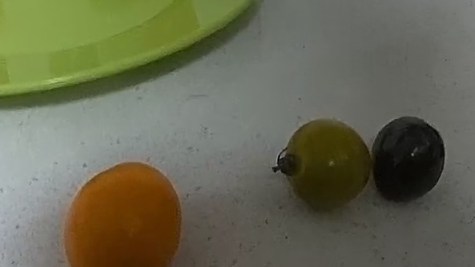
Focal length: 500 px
Going to the small orange fruit at [126, 215] after the green fruit at [325, 160], would the gripper head left or right? Left.
To check whether a tray fits between them, you run a ruler from the small orange fruit at [126, 215] toward the green fruit at [325, 160]. Which way in the picture does it point, left or right? Right.
To slide the green plate at [45, 28] to the nearest side edge of the photo, which way should it move, right or left? Left.
